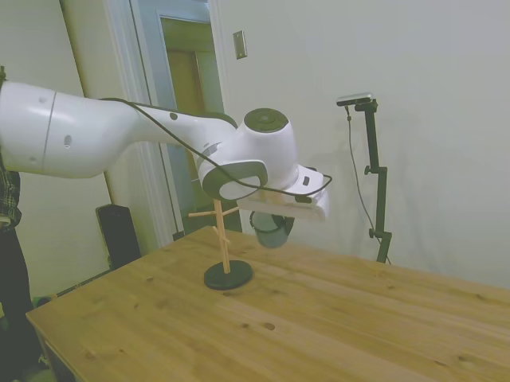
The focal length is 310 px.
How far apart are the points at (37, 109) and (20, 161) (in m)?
0.064
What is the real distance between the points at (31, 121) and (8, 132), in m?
0.025
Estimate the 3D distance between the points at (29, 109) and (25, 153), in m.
0.050
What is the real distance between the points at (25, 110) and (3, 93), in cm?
2.8
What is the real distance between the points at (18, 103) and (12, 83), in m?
0.038
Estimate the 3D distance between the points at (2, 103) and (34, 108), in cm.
2.9
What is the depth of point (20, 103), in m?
0.348
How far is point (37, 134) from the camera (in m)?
0.353
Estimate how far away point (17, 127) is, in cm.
34.3
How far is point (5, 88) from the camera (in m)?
0.349
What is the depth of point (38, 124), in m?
0.352
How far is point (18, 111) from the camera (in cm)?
34.4
